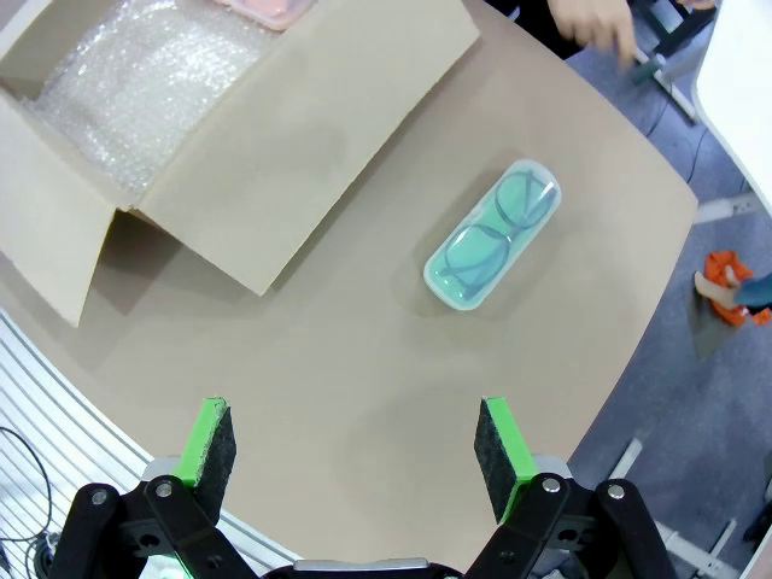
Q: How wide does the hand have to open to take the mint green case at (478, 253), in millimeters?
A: 59 mm.
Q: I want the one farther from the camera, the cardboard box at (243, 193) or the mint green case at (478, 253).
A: The mint green case.
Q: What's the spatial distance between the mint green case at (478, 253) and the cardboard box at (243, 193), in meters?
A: 0.204 m.
